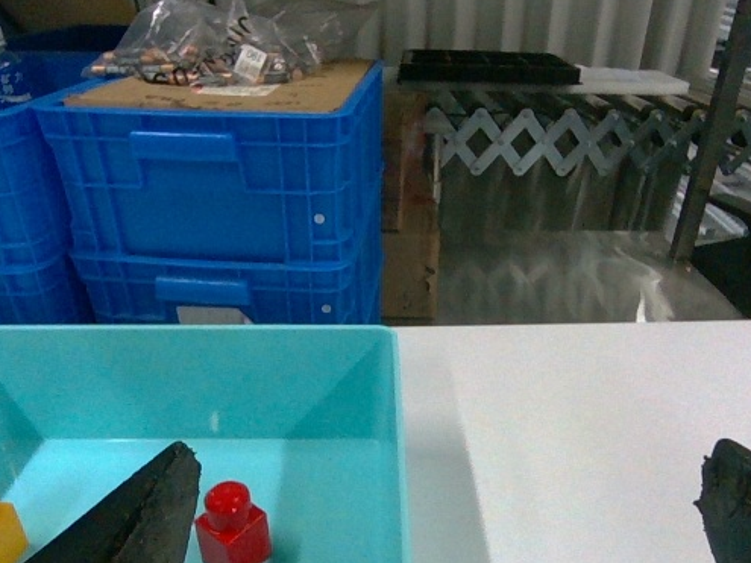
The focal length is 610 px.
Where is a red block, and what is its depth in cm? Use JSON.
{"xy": [231, 530], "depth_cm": 35.1}
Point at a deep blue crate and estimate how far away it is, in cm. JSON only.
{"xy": [173, 184], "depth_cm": 62.3}
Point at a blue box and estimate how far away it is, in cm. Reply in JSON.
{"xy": [46, 415], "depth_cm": 46.5}
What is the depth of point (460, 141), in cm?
148.3
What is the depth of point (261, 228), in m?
0.641
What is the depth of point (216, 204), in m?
0.632
